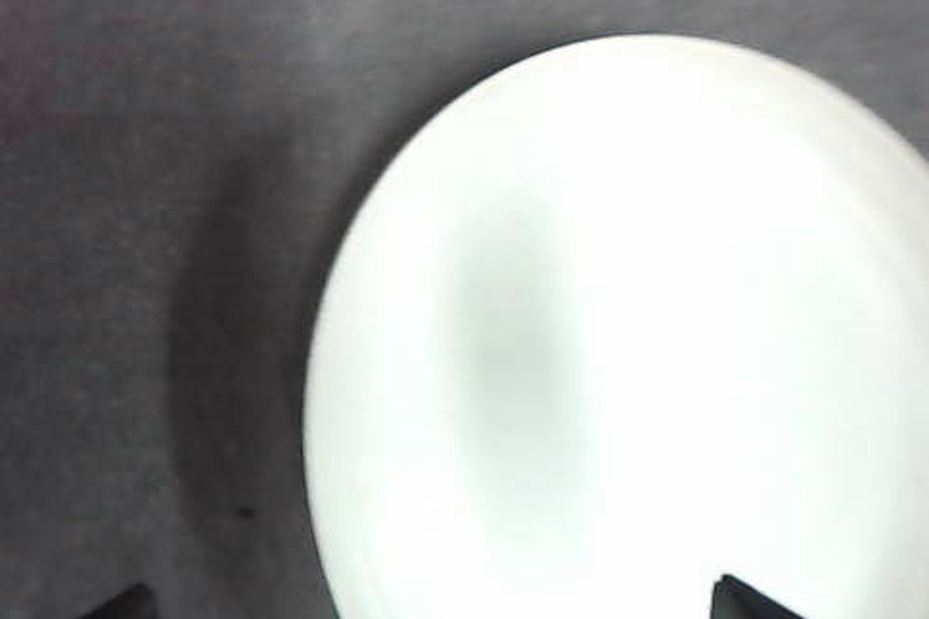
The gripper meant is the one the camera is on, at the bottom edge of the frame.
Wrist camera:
The image puts the white plate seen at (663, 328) at a depth of 24.2 cm.
In the wrist camera view, aligning the jaws with the white plate takes a move of 6.2 cm to the right and 0.4 cm up.
